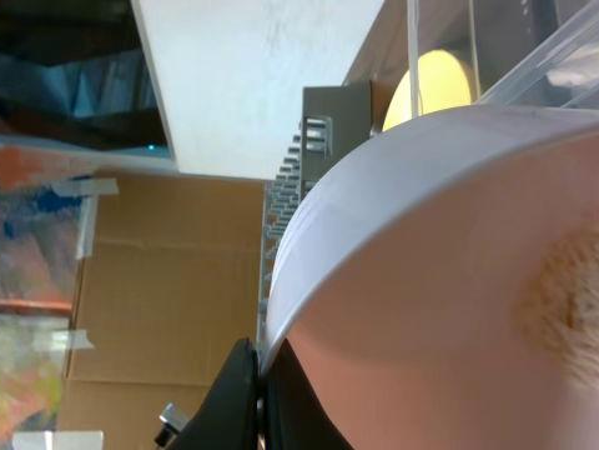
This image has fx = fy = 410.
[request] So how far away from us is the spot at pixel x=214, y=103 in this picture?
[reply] 83.4 cm or so.
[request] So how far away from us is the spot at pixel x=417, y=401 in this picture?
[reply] 15.2 cm or so.
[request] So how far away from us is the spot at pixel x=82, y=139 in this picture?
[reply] 111.8 cm or so.
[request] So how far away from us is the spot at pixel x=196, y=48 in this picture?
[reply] 66.9 cm or so.
